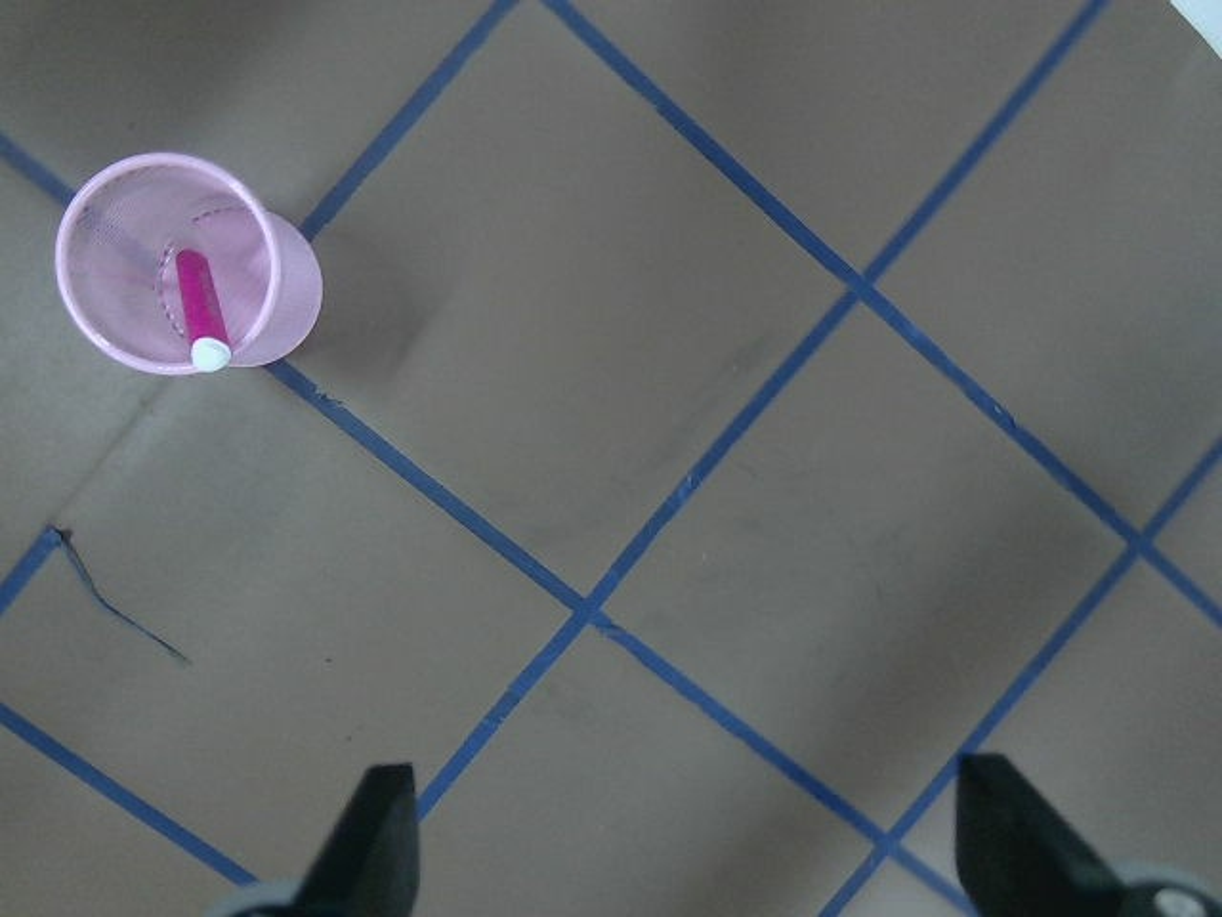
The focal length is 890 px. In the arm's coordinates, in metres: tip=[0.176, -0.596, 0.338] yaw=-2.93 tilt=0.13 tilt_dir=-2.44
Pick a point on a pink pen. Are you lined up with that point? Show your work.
Pink pen: at (201, 310)
Going straight down, the gripper lands at: (567, 534)
Gap right in the picture ~ -0.158 m
Gap up in the picture ~ 0.115 m
Picture right, in the arm's axes = (cos(yaw), sin(yaw)) = (cos(-2.93), sin(-2.93)) = (-0.978, -0.210)
Picture up, in the arm's axes = (-sin(yaw), cos(yaw)) = (0.210, -0.978)
Move = gap right * picture right + gap up * picture up = -0.158 * (-0.978, -0.210) + 0.115 * (0.210, -0.978) = (0.179, -0.079) m
Goal = tip + move = (0.176, -0.596) + (0.179, -0.079) = (0.355, -0.675) m
Length of the move = sqrt(0.179**2 + (-0.079)**2) = 0.196 m
Lined up (within 0.02 m)? 0.196 >= 0.02, so no
